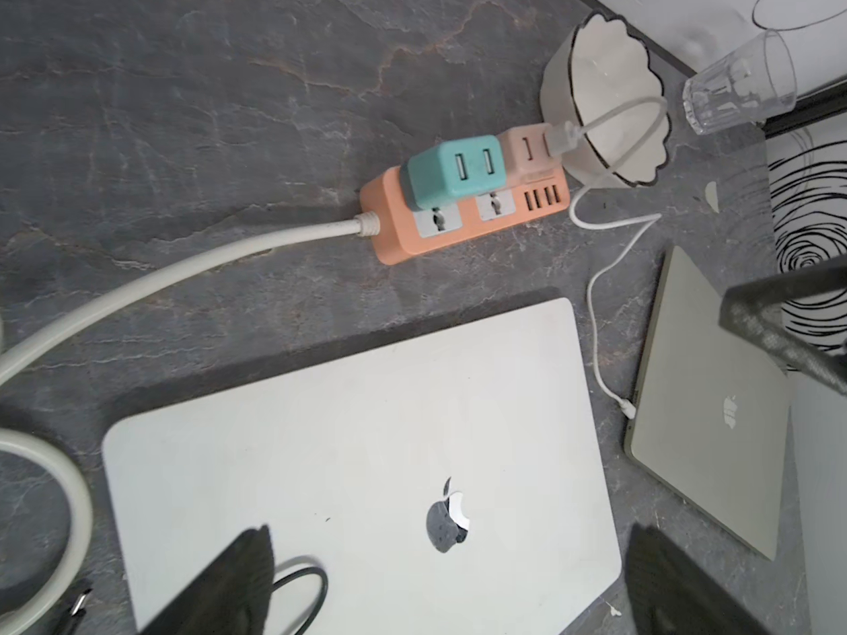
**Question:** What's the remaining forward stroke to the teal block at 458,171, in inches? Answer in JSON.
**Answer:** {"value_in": 6.5}

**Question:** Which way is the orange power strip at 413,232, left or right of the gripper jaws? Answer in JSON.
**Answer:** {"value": "left"}

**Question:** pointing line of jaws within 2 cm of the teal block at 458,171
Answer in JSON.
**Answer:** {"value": false}

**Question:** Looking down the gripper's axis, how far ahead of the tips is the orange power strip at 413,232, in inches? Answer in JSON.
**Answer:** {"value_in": 7.2}

